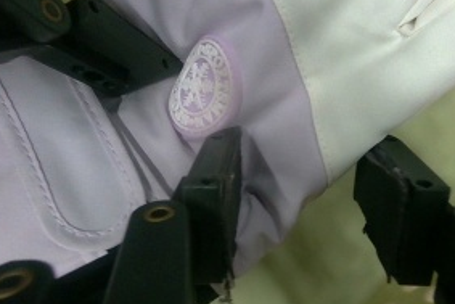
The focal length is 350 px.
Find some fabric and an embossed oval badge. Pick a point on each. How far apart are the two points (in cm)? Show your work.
Fabric: at (323, 37), depth ≈ 8.0 cm
Embossed oval badge: at (204, 102), depth ≈ 8.6 cm
Gap across the image ≈ 3.2 cm
Depth gap = 8.6 − 8.0 = 0.6 cm
Distance = √(gap across the image² + depth gap²) = √(3.2² + 0.6²) = 3.3 cm
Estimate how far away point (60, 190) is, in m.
0.07
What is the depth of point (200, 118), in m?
0.09
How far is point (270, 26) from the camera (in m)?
0.08
